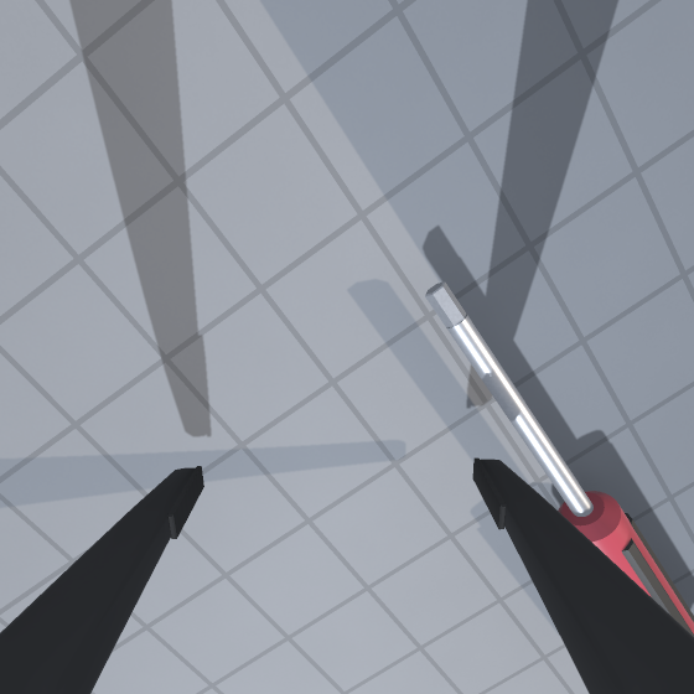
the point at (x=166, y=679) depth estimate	0.14m.
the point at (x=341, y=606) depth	0.14m.
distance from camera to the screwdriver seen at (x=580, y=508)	0.12m.
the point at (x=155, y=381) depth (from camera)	0.12m.
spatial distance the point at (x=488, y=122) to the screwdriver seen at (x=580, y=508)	0.10m.
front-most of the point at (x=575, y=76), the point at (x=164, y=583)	The point at (x=575, y=76).
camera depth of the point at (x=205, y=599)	0.14m.
